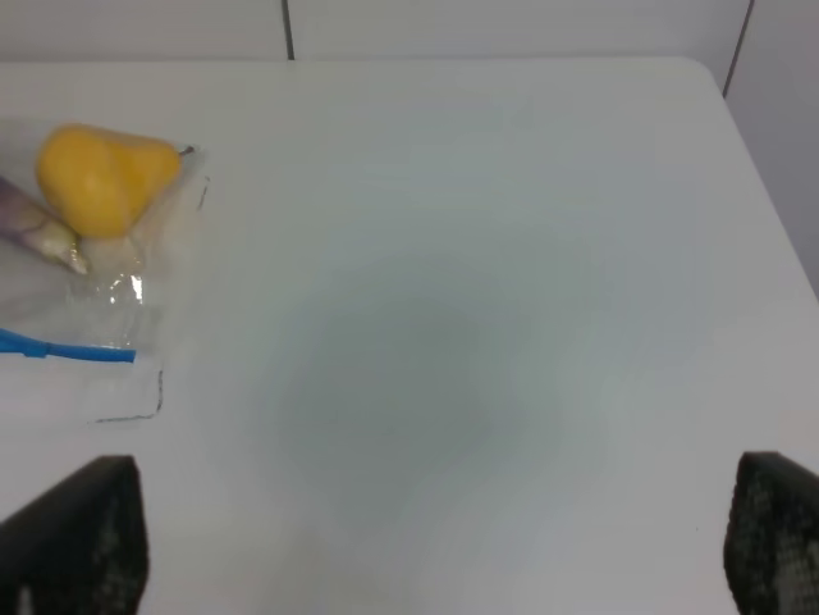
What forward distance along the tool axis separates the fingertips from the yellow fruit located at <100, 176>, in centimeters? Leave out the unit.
40.0
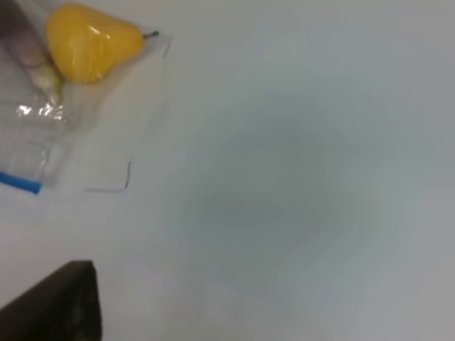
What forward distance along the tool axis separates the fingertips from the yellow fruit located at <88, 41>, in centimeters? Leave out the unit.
39.5
